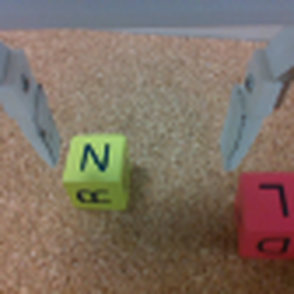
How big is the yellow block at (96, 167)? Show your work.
True size: about 4.6 cm
Endpoints: (96, 134), (96, 208)
Apparent size = 208 - 134 = 74 px
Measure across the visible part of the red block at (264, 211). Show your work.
True size: about 4.6 cm
Endpoints: (264, 173), (264, 257)
Apparent size = 257 - 173 = 84 px
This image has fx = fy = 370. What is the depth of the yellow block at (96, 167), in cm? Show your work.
Distance = focal length * true size / apparent size = 370 * 4.6 / 74 = 23.0 cm
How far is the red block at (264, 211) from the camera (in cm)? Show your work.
Distance = focal length * true size / apparent size = 370 * 4.6 / 84 = 20.3 cm
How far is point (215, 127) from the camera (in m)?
0.28
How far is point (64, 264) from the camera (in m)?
0.22
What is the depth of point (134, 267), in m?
0.21
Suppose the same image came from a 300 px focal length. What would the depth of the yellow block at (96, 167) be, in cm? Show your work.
Distance = focal length * true size / apparent size = 300 * 4.6 / 74 = 18.6 cm
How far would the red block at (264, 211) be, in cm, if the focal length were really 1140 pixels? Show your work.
Distance = focal length * true size / apparent size = 1140 * 4.6 / 84 = 62.4 cm
